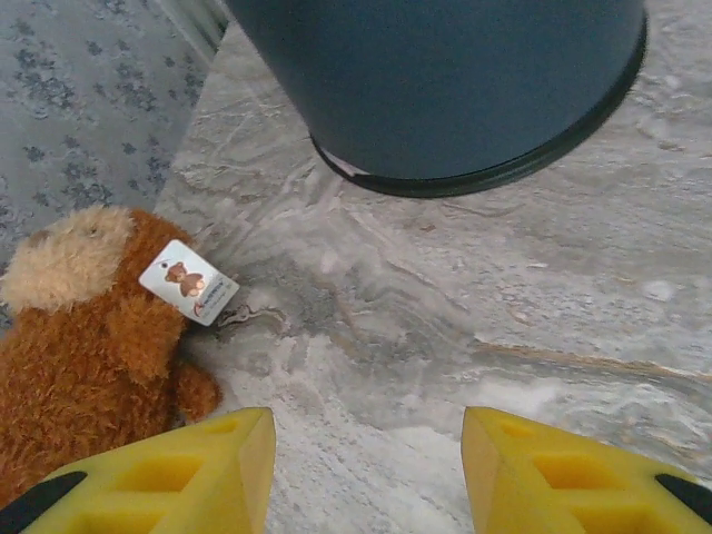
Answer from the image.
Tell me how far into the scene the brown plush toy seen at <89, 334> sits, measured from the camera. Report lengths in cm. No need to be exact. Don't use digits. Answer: Twenty-three centimetres.
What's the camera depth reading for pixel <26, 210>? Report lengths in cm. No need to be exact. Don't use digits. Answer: Thirty-one centimetres.
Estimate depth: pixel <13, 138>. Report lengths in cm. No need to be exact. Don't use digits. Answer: Thirty-one centimetres.
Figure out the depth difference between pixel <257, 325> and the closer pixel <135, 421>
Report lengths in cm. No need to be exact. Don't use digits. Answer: Five centimetres.
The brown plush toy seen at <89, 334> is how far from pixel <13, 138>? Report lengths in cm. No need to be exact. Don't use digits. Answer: Nineteen centimetres.
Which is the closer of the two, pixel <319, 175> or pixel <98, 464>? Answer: Pixel <98, 464>.
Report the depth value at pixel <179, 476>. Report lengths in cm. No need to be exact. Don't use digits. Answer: Seven centimetres.
